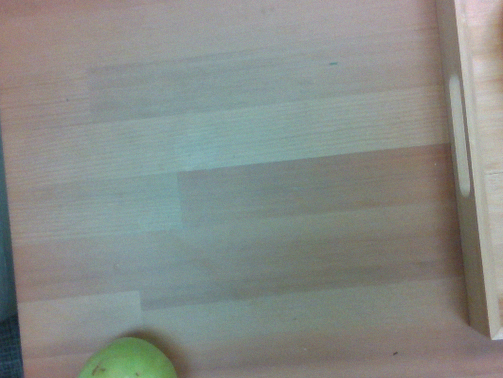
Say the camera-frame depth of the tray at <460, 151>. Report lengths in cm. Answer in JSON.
{"answer_cm": 42.5}

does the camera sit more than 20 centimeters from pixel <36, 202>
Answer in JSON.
{"answer": true}

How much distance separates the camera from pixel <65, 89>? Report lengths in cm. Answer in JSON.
{"answer_cm": 44.1}

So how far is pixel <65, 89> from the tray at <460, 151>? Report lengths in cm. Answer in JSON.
{"answer_cm": 29.9}

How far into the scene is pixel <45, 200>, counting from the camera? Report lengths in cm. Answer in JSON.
{"answer_cm": 43.7}

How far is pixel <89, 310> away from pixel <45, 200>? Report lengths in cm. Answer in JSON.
{"answer_cm": 9.0}

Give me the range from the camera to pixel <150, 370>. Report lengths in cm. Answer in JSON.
{"answer_cm": 38.9}

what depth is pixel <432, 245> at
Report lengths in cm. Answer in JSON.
{"answer_cm": 43.5}

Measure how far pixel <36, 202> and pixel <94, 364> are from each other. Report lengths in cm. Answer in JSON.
{"answer_cm": 13.3}

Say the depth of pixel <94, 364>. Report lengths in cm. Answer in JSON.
{"answer_cm": 38.8}

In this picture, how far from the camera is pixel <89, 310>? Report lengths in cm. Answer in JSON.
{"answer_cm": 43.4}

